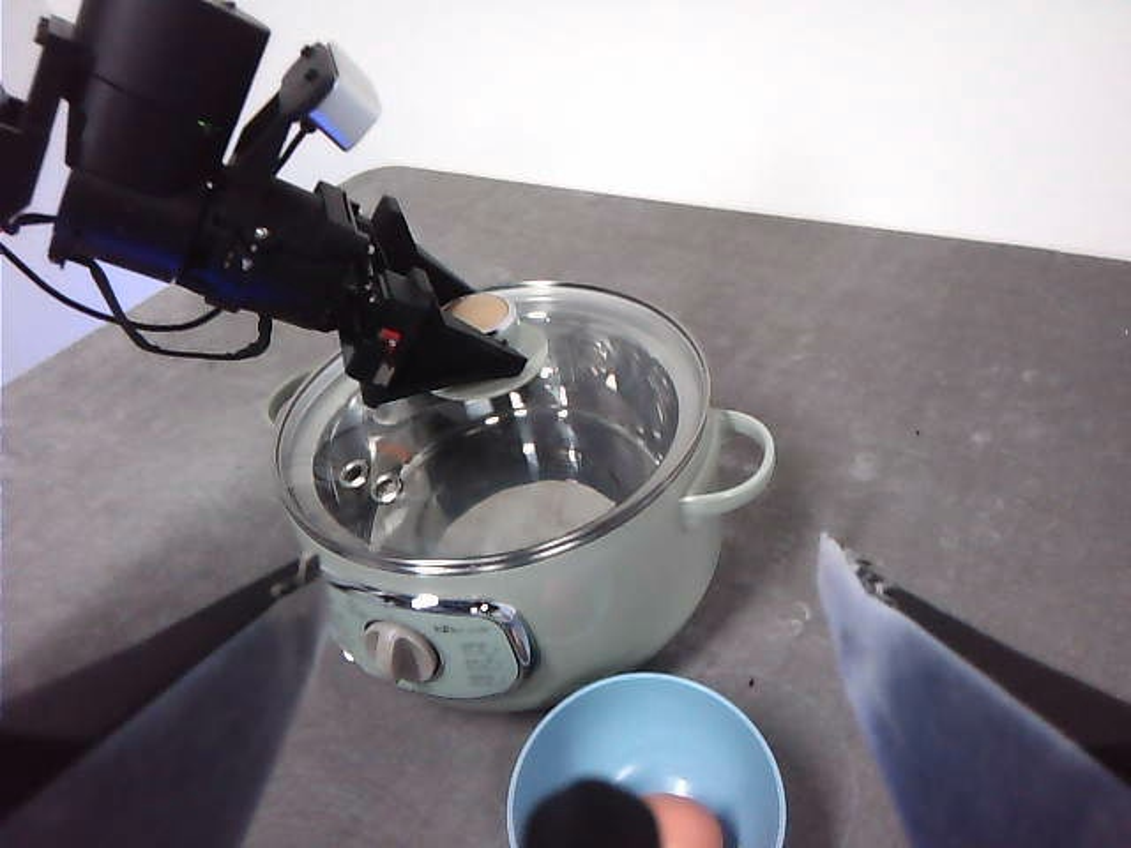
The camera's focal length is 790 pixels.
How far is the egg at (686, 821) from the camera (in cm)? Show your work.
Physical span ≈ 2.9 cm
Edges: (656, 821), (718, 821)
Apparent span = 718 - 656 = 62 px
Depth = focal length · physical span / apparent span = 790 · 2.9 / 62 = 37.0 cm
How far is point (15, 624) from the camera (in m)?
0.54
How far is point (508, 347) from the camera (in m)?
0.40
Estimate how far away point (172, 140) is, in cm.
30.0
